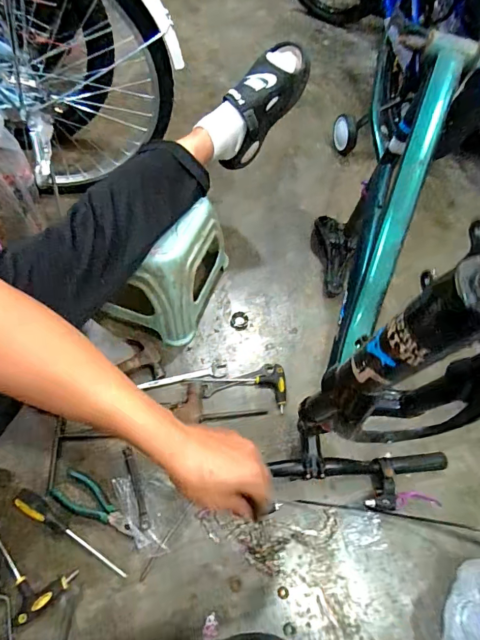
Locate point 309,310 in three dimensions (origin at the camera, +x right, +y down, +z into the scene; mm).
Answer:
(164, -22, 943)

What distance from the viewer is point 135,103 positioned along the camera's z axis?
87.7 cm

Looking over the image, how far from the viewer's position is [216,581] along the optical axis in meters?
0.663

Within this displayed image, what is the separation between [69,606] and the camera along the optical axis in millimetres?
622

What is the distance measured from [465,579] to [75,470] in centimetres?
67.5

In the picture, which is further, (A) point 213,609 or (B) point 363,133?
(B) point 363,133

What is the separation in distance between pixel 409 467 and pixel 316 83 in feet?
4.030

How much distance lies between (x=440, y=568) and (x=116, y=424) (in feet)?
2.173

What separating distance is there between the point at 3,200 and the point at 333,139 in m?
0.933

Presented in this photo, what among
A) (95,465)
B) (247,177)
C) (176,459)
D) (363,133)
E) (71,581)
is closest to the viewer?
(176,459)

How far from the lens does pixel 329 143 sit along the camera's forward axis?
4.182ft

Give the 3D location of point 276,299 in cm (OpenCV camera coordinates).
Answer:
(8.6, -4.8, 94.9)

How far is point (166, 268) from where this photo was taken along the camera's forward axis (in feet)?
2.333

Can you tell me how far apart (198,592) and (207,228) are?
0.640 m

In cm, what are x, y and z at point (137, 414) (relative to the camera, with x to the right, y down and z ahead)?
(-9.6, 8.8, 37.3)

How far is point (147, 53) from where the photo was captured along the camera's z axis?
0.762 m

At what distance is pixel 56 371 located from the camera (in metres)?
0.342

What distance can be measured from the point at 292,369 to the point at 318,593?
39.7 cm

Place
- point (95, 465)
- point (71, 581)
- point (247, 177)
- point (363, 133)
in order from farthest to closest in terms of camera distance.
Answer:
point (363, 133) → point (247, 177) → point (95, 465) → point (71, 581)

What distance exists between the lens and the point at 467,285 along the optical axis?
19.1 centimetres

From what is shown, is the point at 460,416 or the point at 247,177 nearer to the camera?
the point at 460,416

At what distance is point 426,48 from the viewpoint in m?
0.555

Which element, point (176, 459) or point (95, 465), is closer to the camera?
point (176, 459)
